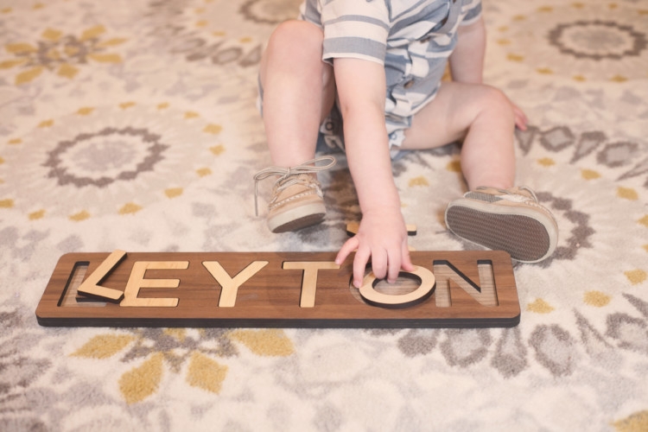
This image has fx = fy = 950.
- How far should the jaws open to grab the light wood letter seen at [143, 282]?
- about 0.052 meters
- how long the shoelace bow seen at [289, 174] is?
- about 0.088 meters
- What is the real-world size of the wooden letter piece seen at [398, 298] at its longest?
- about 0.068 meters
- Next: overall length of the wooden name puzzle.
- about 0.445 meters
